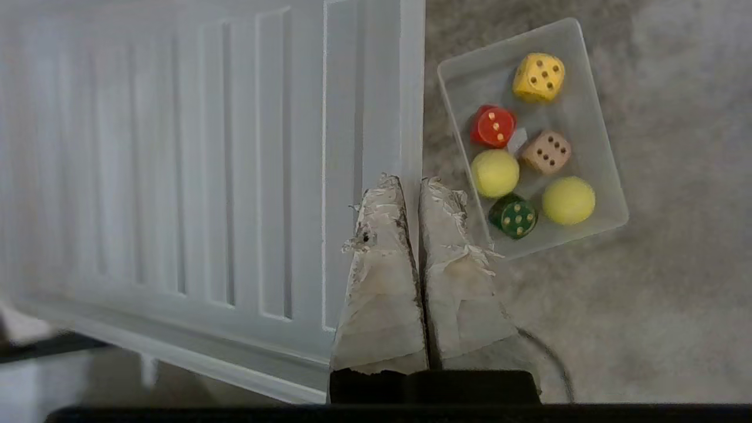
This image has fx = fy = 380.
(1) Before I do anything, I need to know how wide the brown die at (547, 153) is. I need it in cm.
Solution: Roughly 5.3 centimeters
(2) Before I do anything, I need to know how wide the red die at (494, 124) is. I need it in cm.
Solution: Roughly 5.3 centimeters
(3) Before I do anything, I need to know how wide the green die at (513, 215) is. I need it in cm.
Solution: Roughly 6.0 centimeters
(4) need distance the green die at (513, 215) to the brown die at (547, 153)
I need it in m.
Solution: Roughly 0.092 meters
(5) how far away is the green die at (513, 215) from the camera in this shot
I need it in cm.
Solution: Roughly 51.2 centimeters
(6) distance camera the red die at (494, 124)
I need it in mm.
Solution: Roughly 497 millimeters
